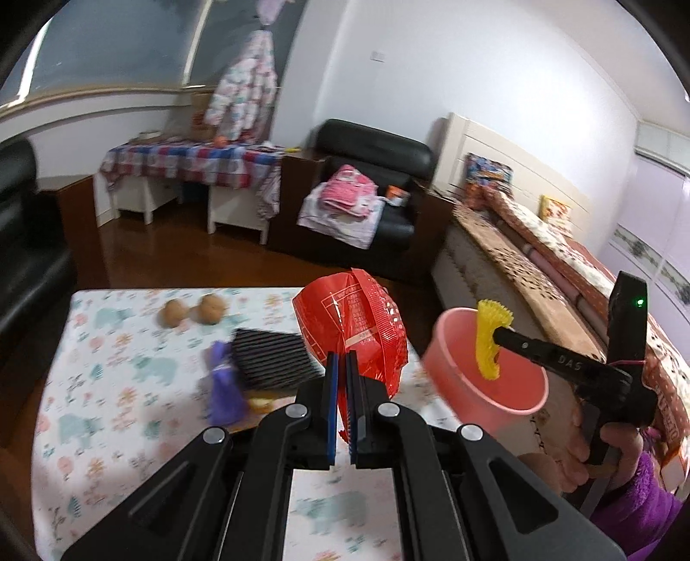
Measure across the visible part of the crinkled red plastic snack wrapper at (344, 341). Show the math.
Real span ~ 5.3 cm
Endpoints: (311, 352), (402, 322)
Apparent span = sqrt((402 - 311)**2 + (352 - 322)**2) = 96 px
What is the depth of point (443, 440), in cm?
7.0
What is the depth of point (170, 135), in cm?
136.9
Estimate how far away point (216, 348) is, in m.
0.27
